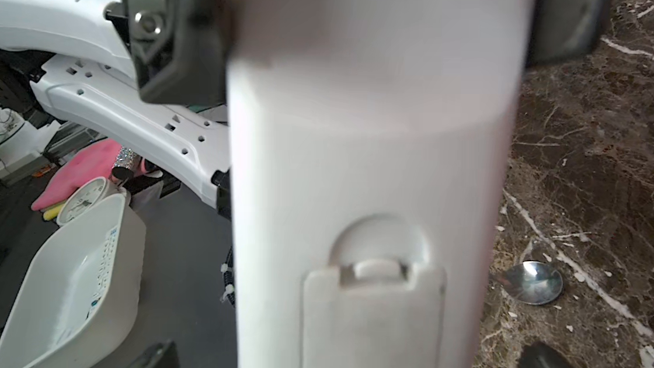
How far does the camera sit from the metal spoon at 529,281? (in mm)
322 mm.
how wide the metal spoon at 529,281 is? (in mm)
44 mm.
